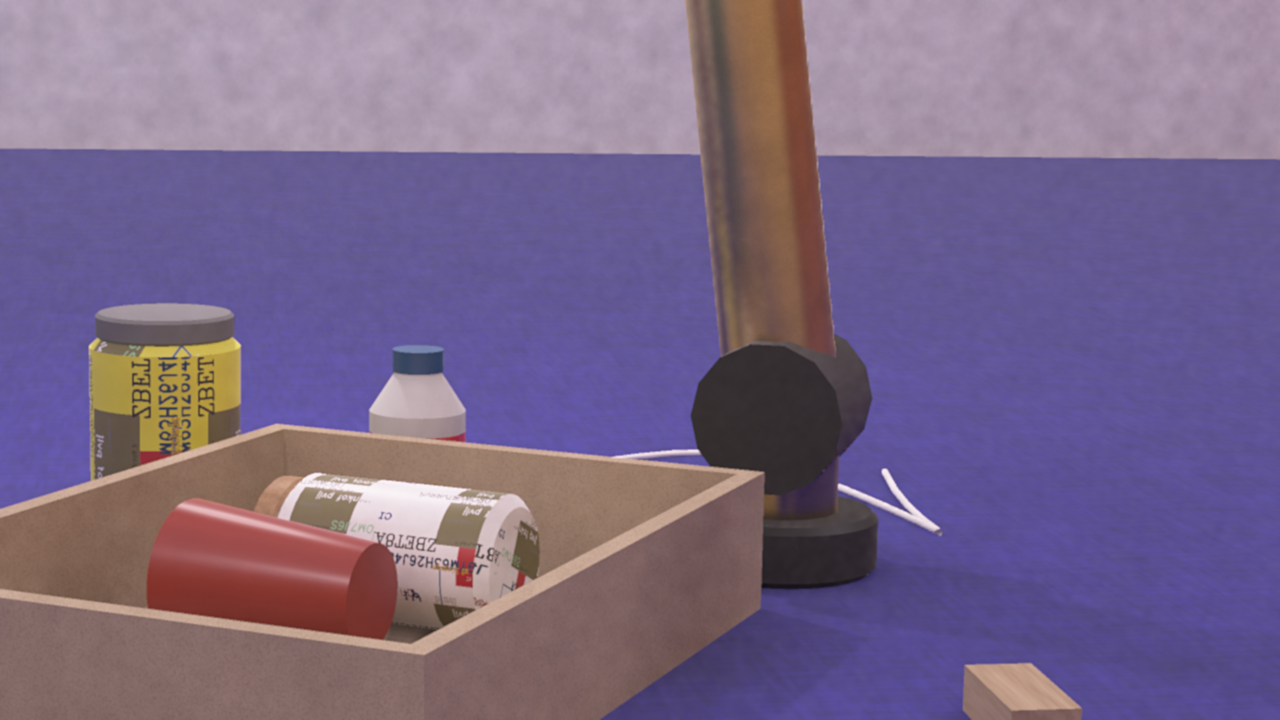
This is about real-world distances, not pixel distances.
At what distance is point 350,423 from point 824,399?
0.590 metres

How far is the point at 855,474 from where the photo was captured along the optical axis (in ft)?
5.530

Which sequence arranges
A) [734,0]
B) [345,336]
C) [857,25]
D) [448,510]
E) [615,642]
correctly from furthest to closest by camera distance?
[857,25], [345,336], [734,0], [448,510], [615,642]

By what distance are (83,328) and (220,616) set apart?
119.4 centimetres

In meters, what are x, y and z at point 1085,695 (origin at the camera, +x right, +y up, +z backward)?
(0.213, -0.161, -1.167)

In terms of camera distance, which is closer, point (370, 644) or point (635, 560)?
point (370, 644)

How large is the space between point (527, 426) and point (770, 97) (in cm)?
55.5

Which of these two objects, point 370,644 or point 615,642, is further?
point 615,642

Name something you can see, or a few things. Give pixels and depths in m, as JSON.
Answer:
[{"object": "cup", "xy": [270, 572], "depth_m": 1.150}]

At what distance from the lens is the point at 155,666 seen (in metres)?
0.987

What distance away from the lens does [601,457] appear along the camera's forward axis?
133.7cm

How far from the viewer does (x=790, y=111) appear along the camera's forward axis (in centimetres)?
135.1

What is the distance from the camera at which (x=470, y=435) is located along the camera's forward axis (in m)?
1.799

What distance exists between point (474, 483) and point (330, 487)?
0.127 m

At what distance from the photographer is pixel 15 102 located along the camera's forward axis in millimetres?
4586

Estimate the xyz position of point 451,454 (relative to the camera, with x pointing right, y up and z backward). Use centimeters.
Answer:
(-10.5, -5.3, -136.3)

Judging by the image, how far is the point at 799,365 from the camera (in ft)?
4.408

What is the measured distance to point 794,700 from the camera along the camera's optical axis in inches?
45.22
